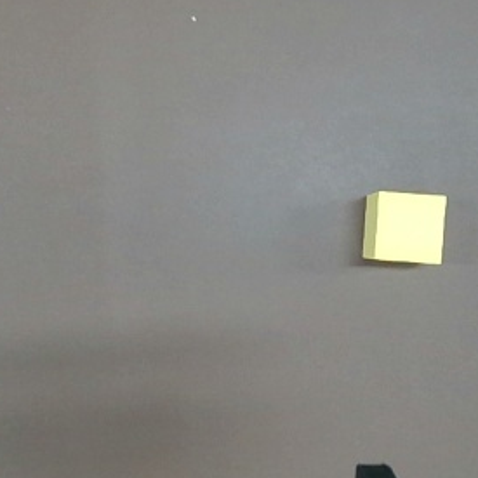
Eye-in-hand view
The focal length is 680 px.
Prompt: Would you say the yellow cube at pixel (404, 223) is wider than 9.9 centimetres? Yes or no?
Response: no

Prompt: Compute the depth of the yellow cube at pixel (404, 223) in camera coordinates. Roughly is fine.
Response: 61 centimetres

